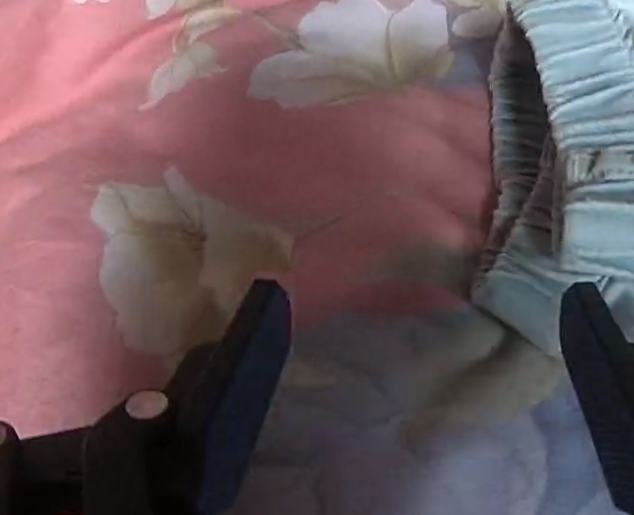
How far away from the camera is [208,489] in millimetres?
76

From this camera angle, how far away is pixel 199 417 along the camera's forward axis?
8.2 centimetres

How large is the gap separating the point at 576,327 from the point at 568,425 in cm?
4.7

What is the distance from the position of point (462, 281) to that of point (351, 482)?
65mm

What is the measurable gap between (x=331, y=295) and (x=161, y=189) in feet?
0.228

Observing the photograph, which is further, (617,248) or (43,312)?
(43,312)

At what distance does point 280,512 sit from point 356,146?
0.118 meters

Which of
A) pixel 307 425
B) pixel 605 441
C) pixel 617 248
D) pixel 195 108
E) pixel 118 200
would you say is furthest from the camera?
pixel 195 108

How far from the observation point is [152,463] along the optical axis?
0.248 ft

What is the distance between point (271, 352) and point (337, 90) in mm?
128

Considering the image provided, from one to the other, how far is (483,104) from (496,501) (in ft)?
0.458

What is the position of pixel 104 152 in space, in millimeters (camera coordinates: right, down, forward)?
(-80, -36, 203)

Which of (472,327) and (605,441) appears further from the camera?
(472,327)

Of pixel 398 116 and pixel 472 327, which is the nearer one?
pixel 472 327

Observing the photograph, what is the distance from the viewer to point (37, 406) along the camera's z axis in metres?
0.143

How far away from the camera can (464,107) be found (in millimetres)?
199

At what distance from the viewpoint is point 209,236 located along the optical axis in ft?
0.574

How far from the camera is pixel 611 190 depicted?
12.0 centimetres

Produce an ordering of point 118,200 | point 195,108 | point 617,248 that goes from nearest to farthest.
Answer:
point 617,248, point 118,200, point 195,108

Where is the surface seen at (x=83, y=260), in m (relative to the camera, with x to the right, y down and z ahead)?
(-0.073, 0.003, 0.171)

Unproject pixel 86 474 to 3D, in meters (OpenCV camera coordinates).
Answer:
(-0.032, 0.030, 0.071)

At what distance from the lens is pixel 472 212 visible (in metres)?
0.173

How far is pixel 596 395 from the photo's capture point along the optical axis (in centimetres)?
8.9
